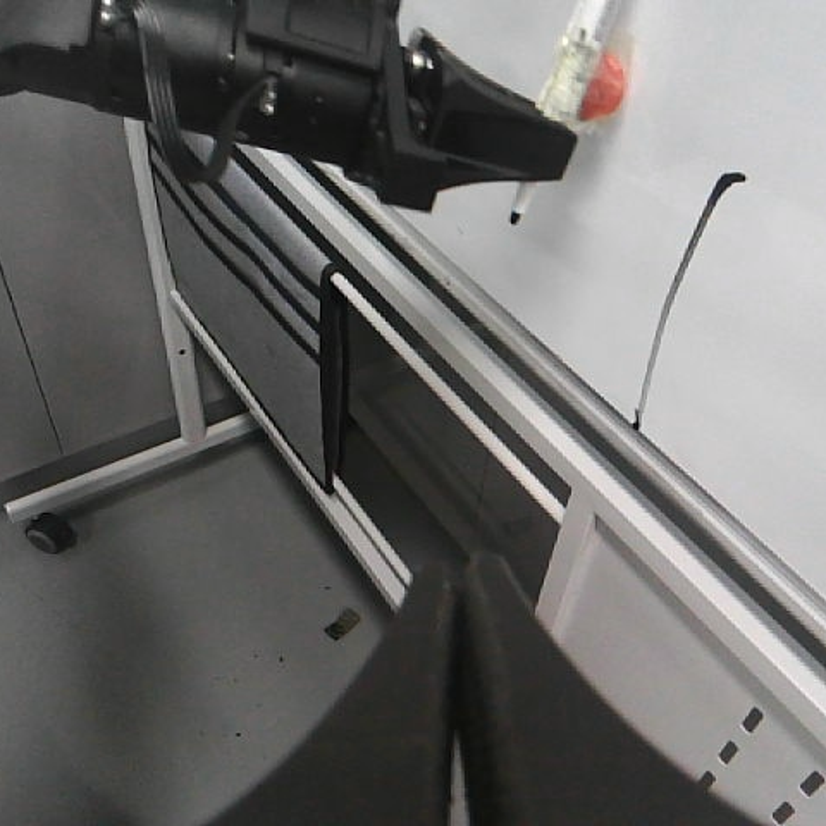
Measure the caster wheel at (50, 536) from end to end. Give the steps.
True size ≈ 6.5 cm
Edge pixels: (40, 514), (59, 553)
Size in the image = √((59 − 40)² + (553 − 514)²) = 43 px
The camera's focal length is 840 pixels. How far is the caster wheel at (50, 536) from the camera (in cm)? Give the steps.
Distance from the camera = focal length × true size ÷ size in the image = 840 × 6.5 ÷ 43 = 127.0 cm
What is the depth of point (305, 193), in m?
0.649
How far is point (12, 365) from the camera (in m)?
1.116
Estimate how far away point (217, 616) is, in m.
1.232
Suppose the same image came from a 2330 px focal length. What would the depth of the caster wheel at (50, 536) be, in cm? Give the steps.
Distance from the camera = focal length × true size ÷ size in the image = 2330 × 6.5 ÷ 43 = 352.2 cm
